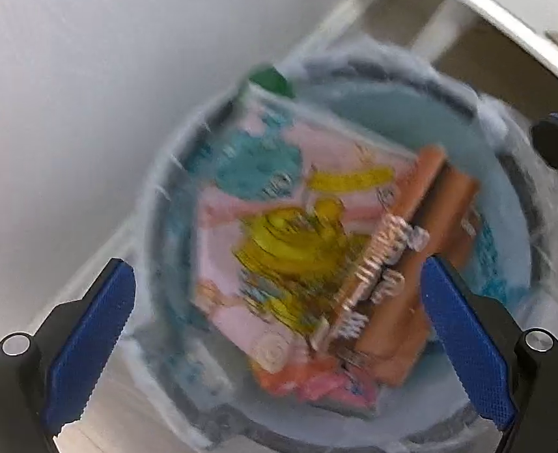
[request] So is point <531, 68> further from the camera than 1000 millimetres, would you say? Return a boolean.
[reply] false
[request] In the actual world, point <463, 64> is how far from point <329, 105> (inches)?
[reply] 15.9 inches
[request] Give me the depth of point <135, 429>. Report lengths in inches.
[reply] 16.5 inches
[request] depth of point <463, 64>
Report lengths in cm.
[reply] 51.3 centimetres
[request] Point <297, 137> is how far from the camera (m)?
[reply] 0.215 metres
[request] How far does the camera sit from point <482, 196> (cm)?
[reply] 22.2 centimetres
